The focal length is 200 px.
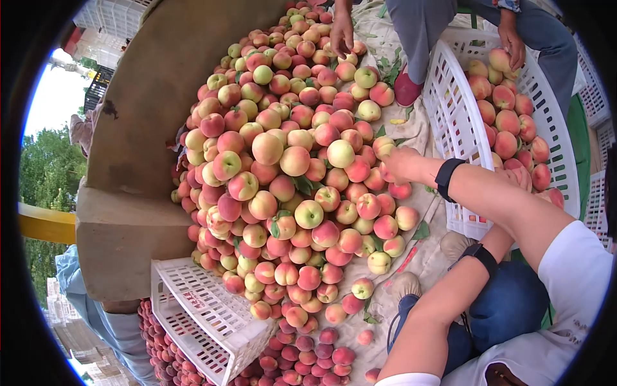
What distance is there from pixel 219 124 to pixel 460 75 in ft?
1.871

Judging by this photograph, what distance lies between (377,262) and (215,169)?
0.488 metres

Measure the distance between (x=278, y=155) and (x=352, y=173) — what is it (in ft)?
0.663

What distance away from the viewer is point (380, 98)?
56.9 cm

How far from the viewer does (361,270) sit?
58.8 cm

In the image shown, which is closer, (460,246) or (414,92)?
(460,246)

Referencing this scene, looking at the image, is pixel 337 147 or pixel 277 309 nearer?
pixel 337 147

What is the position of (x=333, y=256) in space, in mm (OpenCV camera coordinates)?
(41, 189, 565)

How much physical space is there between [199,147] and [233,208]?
0.210 meters

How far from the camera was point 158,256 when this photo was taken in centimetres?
56.1

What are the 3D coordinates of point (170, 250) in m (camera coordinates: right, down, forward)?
(-0.610, 0.233, 0.612)

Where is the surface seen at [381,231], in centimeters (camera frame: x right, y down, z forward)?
(16.9, 10.7, 51.7)

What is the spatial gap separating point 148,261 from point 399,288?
0.933 m

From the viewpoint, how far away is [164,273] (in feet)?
1.742

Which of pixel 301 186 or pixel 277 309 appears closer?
pixel 301 186

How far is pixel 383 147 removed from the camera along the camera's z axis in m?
0.543

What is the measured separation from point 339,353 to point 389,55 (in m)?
1.148

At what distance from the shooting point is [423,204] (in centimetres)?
55.1

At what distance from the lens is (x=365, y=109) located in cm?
57.6

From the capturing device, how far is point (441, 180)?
242 millimetres

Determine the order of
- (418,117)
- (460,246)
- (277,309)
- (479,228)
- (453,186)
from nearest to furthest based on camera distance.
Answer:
(453,186) → (479,228) → (460,246) → (418,117) → (277,309)

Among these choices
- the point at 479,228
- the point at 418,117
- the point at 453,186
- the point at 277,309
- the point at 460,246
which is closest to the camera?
the point at 453,186

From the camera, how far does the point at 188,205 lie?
68.9 centimetres
